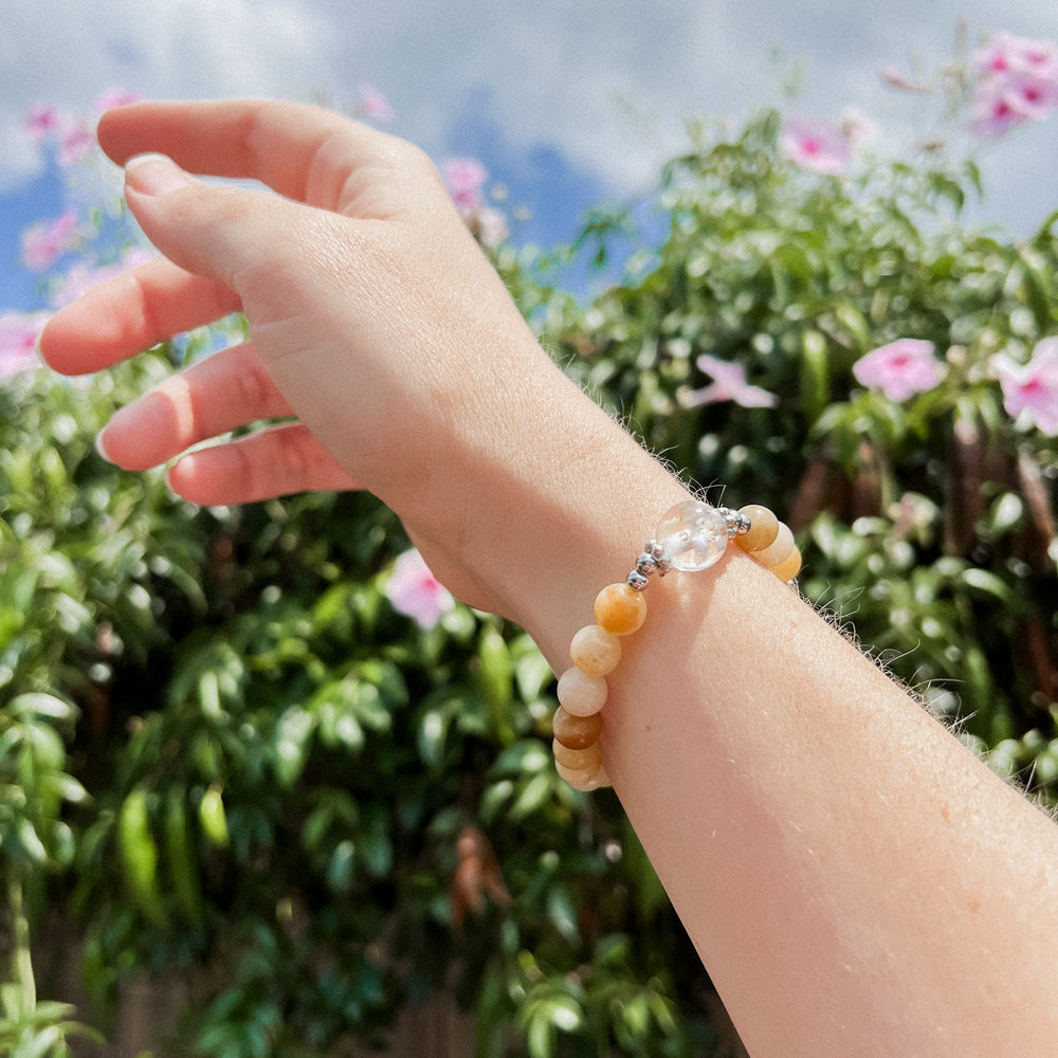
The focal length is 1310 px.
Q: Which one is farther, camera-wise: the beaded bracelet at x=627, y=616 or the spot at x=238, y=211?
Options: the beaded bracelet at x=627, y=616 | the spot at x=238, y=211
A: the spot at x=238, y=211
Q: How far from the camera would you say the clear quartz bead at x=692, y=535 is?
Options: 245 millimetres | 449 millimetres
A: 245 millimetres
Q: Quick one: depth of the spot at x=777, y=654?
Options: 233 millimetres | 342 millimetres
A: 233 millimetres
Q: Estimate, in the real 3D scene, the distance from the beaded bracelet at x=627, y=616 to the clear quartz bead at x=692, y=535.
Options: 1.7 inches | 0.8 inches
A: 0.8 inches
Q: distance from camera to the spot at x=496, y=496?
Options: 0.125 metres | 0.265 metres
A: 0.265 metres
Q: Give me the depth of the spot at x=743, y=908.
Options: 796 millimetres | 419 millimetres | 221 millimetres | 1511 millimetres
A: 221 millimetres
